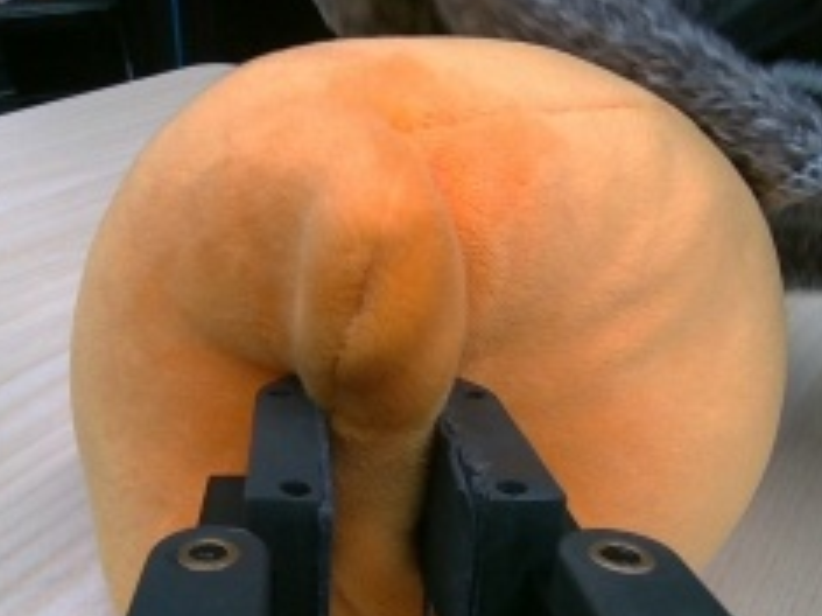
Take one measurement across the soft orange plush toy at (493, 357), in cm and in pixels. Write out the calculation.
True span ~ 11.1 cm
Opposite edges: (82, 440), (782, 300)
Span in the image = sqrt((782 - 82)**2 + (440 - 300)**2) = 714 px
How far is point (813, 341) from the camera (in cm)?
24.5
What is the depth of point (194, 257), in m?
0.096
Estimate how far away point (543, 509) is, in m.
0.074
